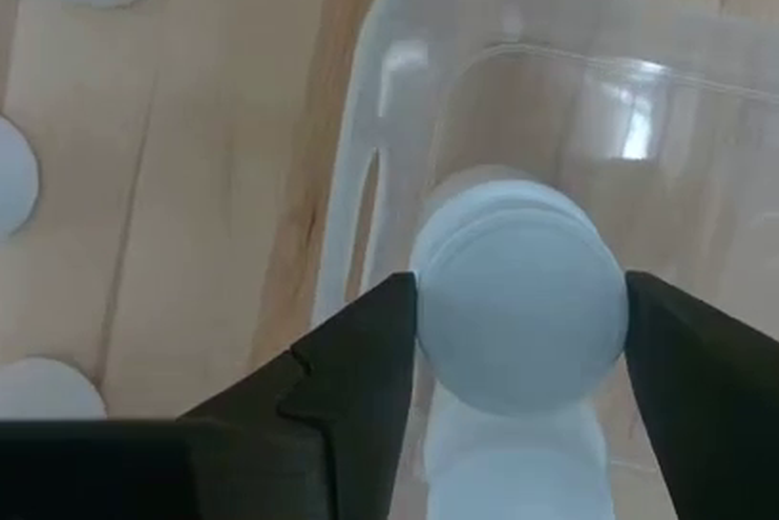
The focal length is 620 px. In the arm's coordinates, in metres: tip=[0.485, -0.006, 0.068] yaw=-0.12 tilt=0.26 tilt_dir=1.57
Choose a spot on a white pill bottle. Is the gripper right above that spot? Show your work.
White pill bottle: pixel (514, 291)
Where the gripper would land: (518, 297)
Error right in the image ≈ 0.000 m
Error up in the image ≈ 0.003 m
Image right, in the arm's axes = (cos(yaw), sin(yaw)) = (cos(-0.12), sin(-0.12)) = (0.993, -0.120)
Image up, in the arm's axes = (-sin(yaw), cos(yaw)) = (0.120, 0.993)
Move = error right * image right + error up * image up = 0.000 * (0.993, -0.120) + 0.003 * (0.120, 0.993) = (0.000, 0.003) m
Goal = tip + move = (0.485, -0.006) + (0.000, 0.003) = (0.485, -0.003) m
Length of the move = sqrt(0.000^2 + 0.003^2) = 0.003 m
Lined up (within 0.02 m)? 0.003 < 0.02, so yes
